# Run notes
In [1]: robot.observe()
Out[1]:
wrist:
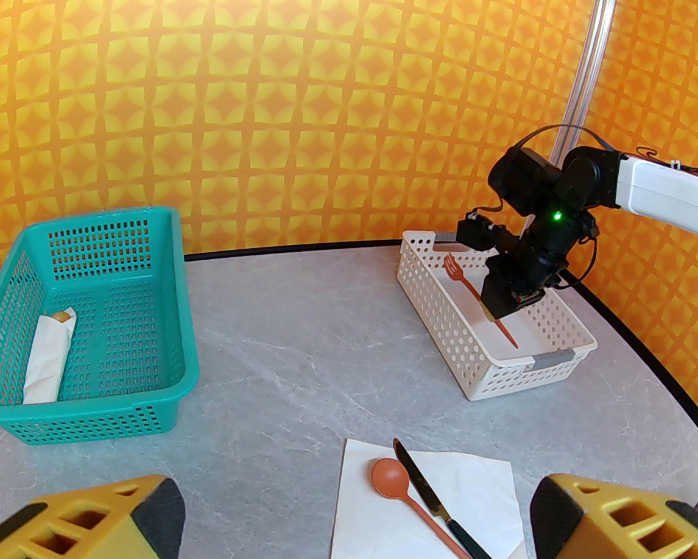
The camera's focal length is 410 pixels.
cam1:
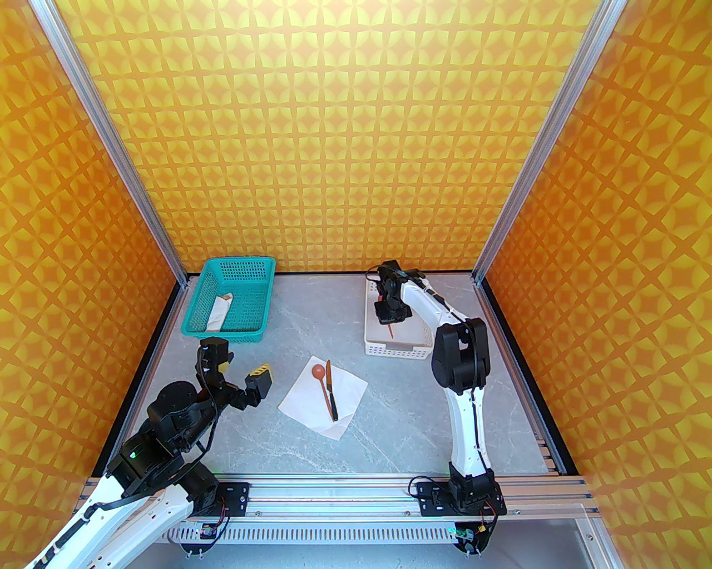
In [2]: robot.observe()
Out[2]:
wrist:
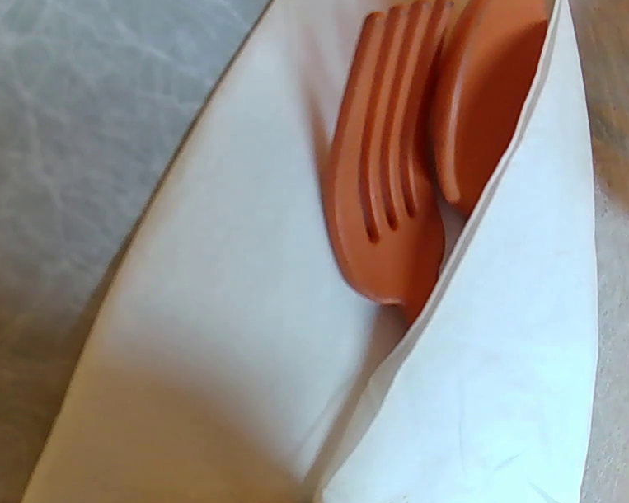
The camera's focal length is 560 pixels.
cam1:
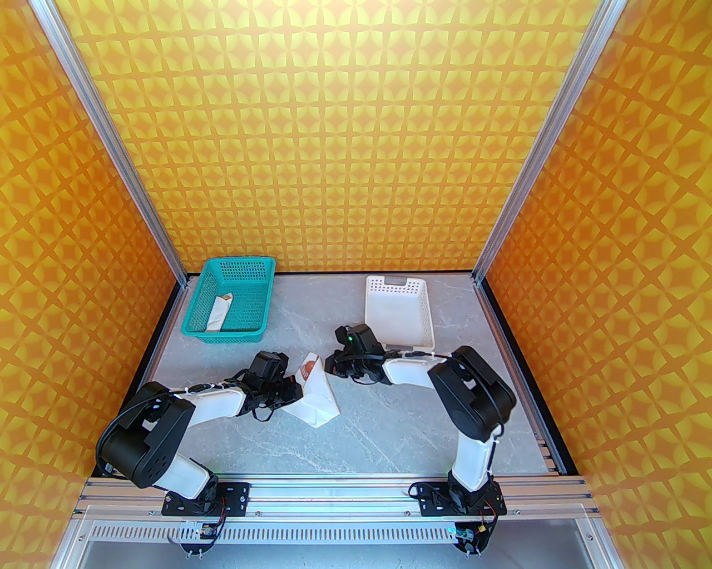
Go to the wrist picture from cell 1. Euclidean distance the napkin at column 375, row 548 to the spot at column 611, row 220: 78.9 cm
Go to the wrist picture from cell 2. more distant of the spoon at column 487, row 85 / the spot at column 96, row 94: The spoon at column 487, row 85
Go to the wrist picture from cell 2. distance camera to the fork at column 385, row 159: 8.3 cm
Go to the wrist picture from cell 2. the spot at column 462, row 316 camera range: 9.8 cm
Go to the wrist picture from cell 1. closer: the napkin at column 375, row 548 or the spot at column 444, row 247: The napkin at column 375, row 548
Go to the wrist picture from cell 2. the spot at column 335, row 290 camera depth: 8.7 cm
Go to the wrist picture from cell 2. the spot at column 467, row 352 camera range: 10.2 cm
